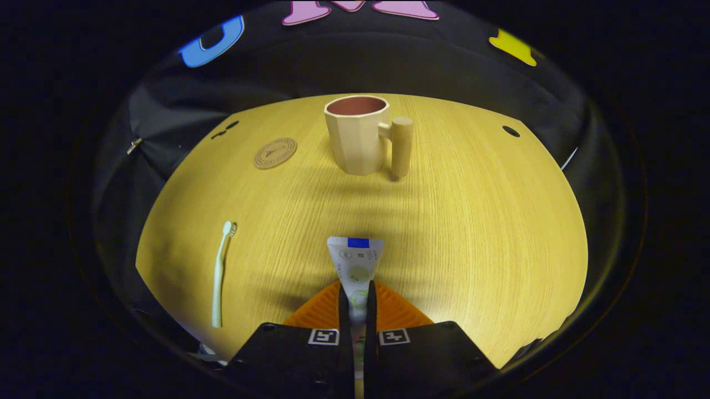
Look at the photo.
Could you estimate how far the point at (440,93) is from the camera? -> Close to 36.9 centimeters.
Point to a beige cup. Not visible? Then just say None. -> (357,136)
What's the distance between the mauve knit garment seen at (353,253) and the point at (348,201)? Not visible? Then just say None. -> None
I want to know how far the point at (411,217) is from the desktop seen at (472,221). Not visible? Then just say None. -> Just about 8.0 centimeters.
Can you see whether the point at (206,175) or the white toothpaste tube is farther from the camera? Not visible? Then just say None. -> The point at (206,175) is further.
what is distance of the round cork coaster to the camera
Not visible? Then just say None. -> I'd say 29.8 centimeters.
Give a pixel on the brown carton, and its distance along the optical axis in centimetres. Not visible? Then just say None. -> None
